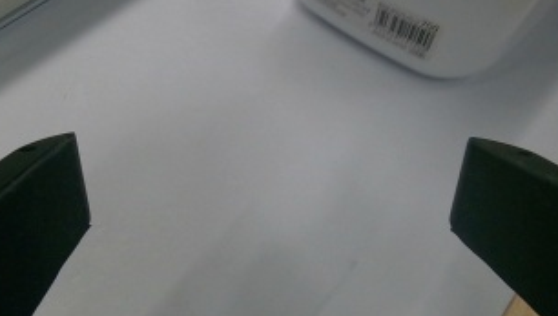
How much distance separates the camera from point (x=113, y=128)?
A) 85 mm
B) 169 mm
B)
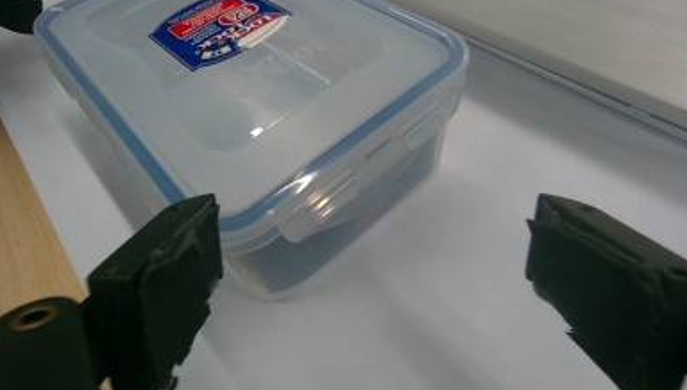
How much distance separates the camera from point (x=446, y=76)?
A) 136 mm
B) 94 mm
A)
